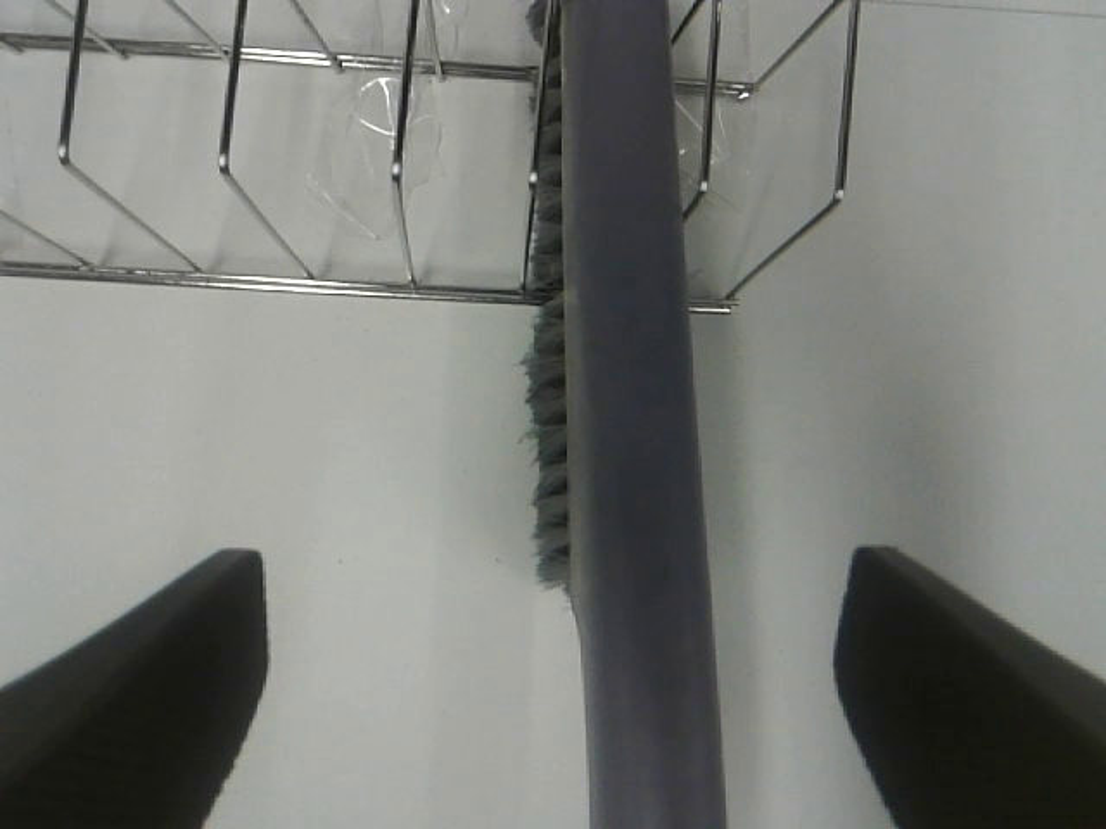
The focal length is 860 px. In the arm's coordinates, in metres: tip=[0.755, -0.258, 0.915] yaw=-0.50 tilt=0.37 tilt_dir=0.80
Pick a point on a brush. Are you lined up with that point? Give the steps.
Brush: pixel (631, 434)
Spot straight below the gripper: (486, 468)
Gap right in the picture ≈ 0.028 m
Gap up in the picture ≈ 0.020 m
Picture right, in the arm's axes = (cos(yaw), sin(yaw)) = (cos(-0.50), sin(-0.50)) = (0.878, -0.479)
Picture up, in the arm's axes = (-sin(yaw), cos(yaw)) = (0.479, 0.878)
Move = gap right · picture right + gap up · picture up = 0.028 · (0.878, -0.479) + 0.020 · (0.479, 0.878) = (0.034, 0.004) m
New position = tip + move = (0.755, -0.258) + (0.034, 0.004) = (0.789, -0.254) m
Distance to move = √(0.034² + 0.004²) = 0.034 m
Lined up (within 0.02 m)? 0.034 ≥ 0.02, so no
